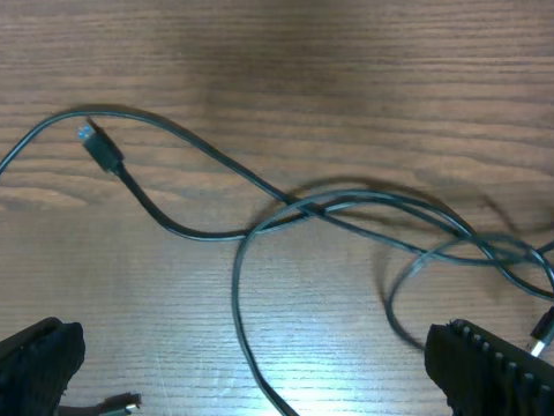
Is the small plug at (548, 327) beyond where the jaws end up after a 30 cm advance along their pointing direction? No
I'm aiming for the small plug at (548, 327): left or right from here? right
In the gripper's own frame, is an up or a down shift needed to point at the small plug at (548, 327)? Down
